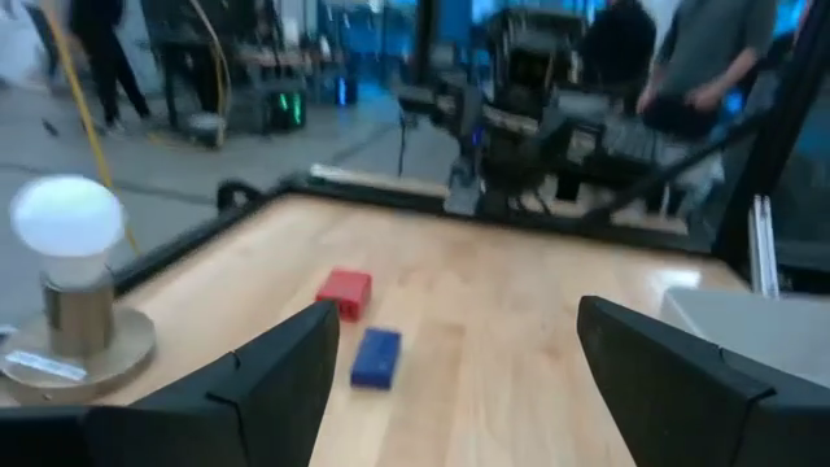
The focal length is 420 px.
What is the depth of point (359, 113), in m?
5.459
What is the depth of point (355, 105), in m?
5.419
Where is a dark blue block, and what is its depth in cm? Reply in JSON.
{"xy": [376, 361], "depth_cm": 35.6}
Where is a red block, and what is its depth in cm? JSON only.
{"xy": [346, 287], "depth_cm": 43.6}
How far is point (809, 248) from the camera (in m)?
0.670
